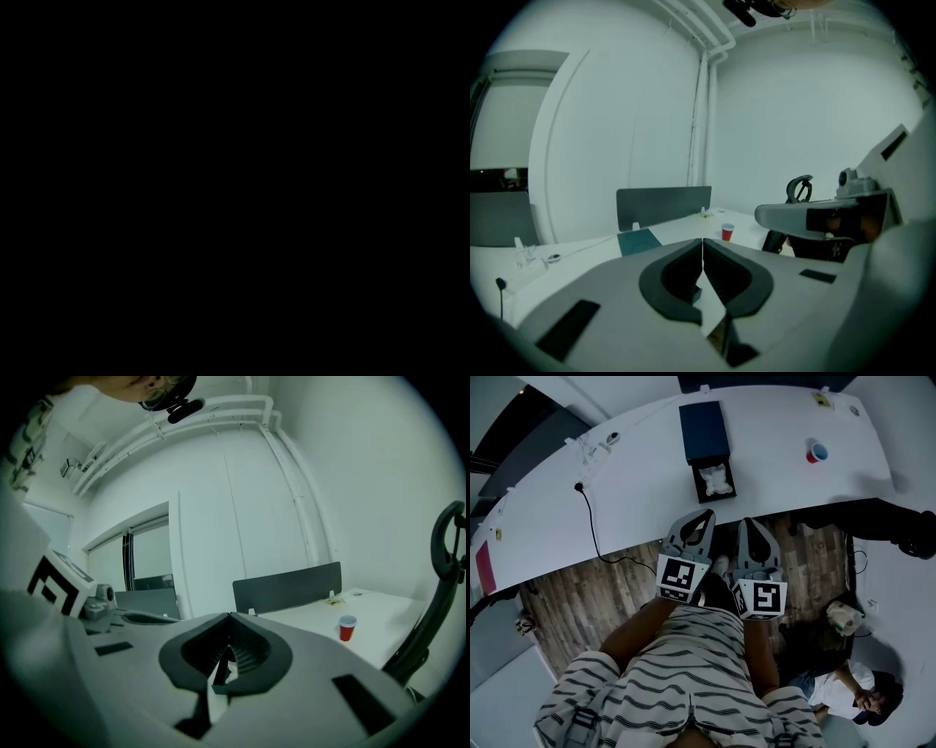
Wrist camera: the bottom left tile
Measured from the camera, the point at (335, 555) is 67.7 centimetres away.
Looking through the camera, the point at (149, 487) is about 90.6 centimetres away.
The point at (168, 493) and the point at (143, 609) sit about 108.1 centimetres from each other.
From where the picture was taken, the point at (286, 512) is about 80.5 centimetres away.
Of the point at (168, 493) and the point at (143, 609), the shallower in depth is the point at (143, 609).
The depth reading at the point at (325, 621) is 41.7 centimetres.
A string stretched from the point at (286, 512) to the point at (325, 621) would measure 80.1 centimetres.
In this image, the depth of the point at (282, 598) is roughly 66.5 centimetres.
